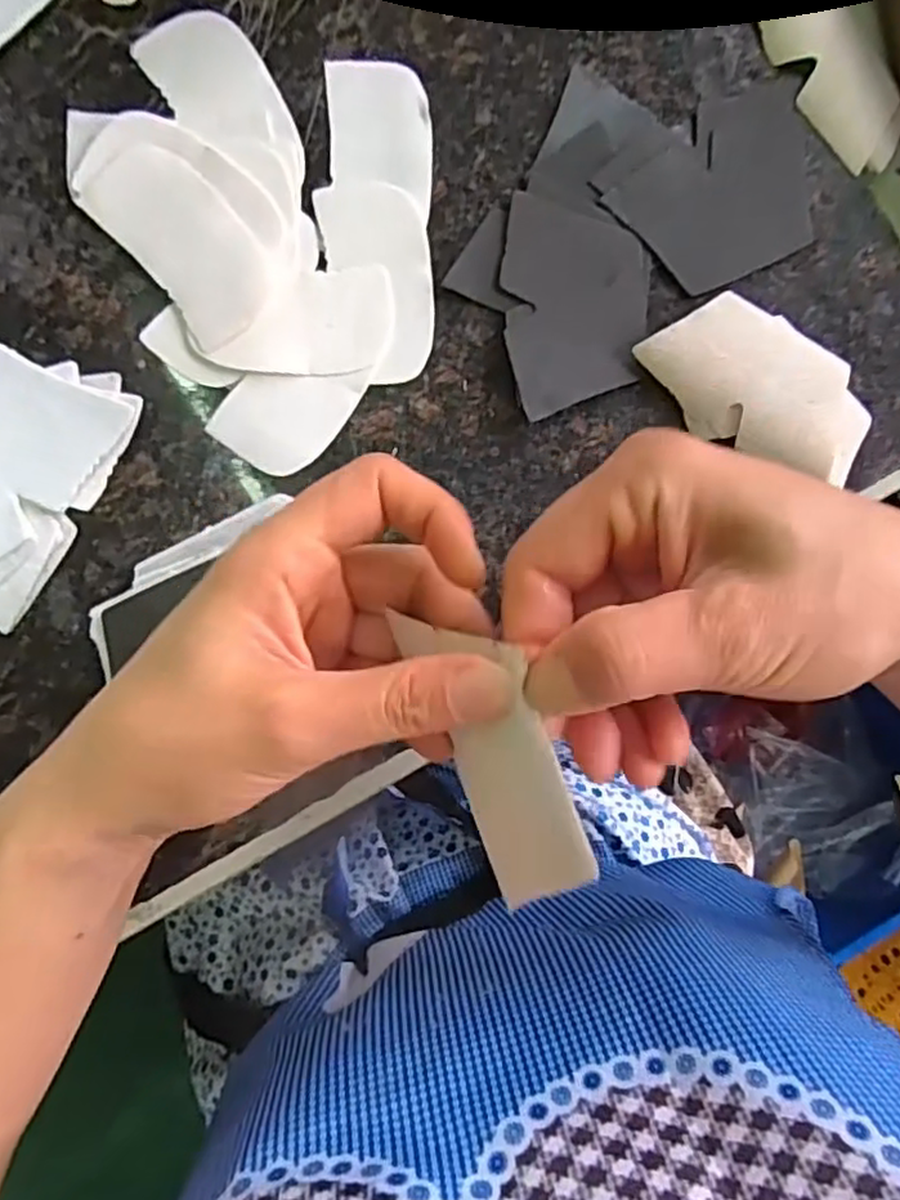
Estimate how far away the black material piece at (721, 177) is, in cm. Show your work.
Opposite edges: (611, 212), (803, 122)
True size ≈ 9.6 cm
Size in the image = √((803 - 611)² + (212 - 122)²) = 212 px
Focal length ≈ 760 px
Depth = focal length × true size / size in the image = 760 × 9.6 / 212 = 34.4 cm
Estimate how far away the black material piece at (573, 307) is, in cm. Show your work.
Opposite edges: (535, 194), (535, 421)
True size ≈ 10.0 cm
Size in the image = 421 - 194 = 227 px
Depth = focal length × true size / size in the image = 760 × 10.0 / 227 = 33.5 cm
